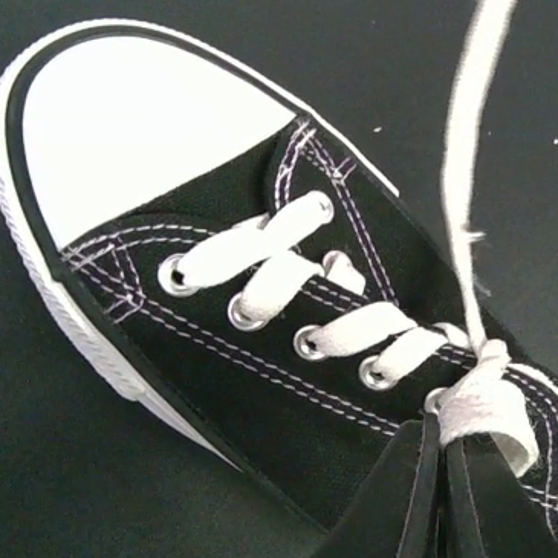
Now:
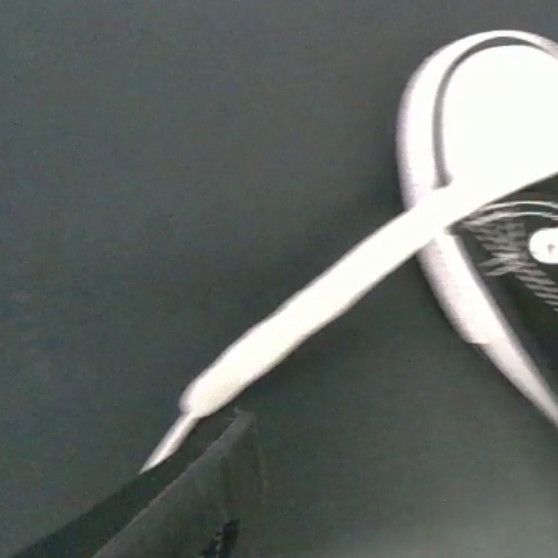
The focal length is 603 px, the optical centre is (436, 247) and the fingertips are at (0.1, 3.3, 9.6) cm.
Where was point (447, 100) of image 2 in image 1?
[25, 117]
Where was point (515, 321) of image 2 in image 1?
[147, 372]
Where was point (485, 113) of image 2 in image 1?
[79, 127]
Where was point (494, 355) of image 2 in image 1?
[151, 410]
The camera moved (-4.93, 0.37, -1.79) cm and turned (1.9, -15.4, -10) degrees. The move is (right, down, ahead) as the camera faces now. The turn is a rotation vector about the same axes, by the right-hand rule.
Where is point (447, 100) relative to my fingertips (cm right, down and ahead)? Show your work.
Match in image 1: (25, 117)
Lens distortion: small
With the camera's turn undone = (25, 117) rotated by (-1.9, 15.4, 10) degrees = (253, 105)
Parallax in x = 253 - 447 = -194 px
Pixels from centre = 253 - 436 = -183 px
Depth = (focal length · move right - pixels from centre · move ahead) / parallax = (603 · (-4.93) - (-183) · (-1.79)) / (-194) = (-2972.79 - 327.57) / (-194) = -3300.36 / (-194) = 17.0 cm
Right of the camera = (x - centre x) · depth / focal length = (447 - 436) · 17.0 / 603 = 0.3 cm
Down from the camera = (y - centre y) · depth / focal length = (100 - 247) · 17.0 / 603 = -4.1 cm
Offset = (right, down, depth) - fingertips = (0.3, -4.1, 17.0) - (0.1, 3.3, 9.6) = (0.2, -7.4, 7.4) cm
Between the fingers? no
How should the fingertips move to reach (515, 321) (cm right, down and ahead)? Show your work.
Match in image 1: (147, 372)
Lens distortion: small
With the camera's turn undone = (147, 372) rotated by (-1.9, 15.4, 10) degrees = (309, 346)
Parallax in x = 309 - 515 = -206 px
Pixels from centre = 309 - 436 = -127 px
Depth = (focal length · move right - pixels from centre · move ahead) / parallax = (603 · (-4.93) - (-127) · (-1.79)) / (-206) = (-2972.79 - 227.33) / (-206) = -3200.12 / (-206) = 15.5 cm
Right of the camera = (x - centre x) · depth / focal length = (515 - 436) · 15.5 / 603 = 2.0 cm
Down from the camera = (y - centre y) · depth / focal length = (321 - 247) · 15.5 / 603 = 1.9 cm
Offset = (right, down, depth) - fingertips = (2.0, 1.9, 15.5) - (0.1, 3.3, 9.6) = (1.9, -1.4, 5.9) cm
Between the fingers? no
